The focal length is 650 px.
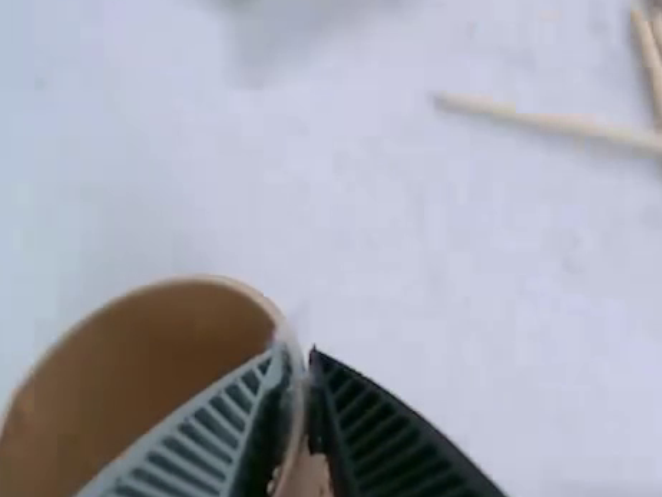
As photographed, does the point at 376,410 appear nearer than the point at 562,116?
Yes

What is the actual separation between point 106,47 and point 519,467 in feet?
0.867

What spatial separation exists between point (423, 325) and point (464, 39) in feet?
0.383

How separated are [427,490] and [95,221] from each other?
10.52 inches

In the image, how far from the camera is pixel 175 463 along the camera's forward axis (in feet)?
0.327

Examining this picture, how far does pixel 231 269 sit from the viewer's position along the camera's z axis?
0.302m

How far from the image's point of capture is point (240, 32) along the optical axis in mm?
284

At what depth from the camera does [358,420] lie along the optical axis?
118 mm

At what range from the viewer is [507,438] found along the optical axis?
271 mm

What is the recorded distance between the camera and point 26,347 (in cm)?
35.1

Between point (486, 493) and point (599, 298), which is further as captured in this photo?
point (599, 298)

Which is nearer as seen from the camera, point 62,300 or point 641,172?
point 641,172

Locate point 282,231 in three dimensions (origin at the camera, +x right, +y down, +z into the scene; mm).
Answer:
(-22, -8, 291)

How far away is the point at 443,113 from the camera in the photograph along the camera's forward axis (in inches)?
10.26

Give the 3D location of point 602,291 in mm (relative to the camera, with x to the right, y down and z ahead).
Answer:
(103, 16, 251)

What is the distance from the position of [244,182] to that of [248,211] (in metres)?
0.013

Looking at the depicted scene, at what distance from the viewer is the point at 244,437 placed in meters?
0.106

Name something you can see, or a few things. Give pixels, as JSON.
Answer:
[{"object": "paper cup", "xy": [118, 387]}]
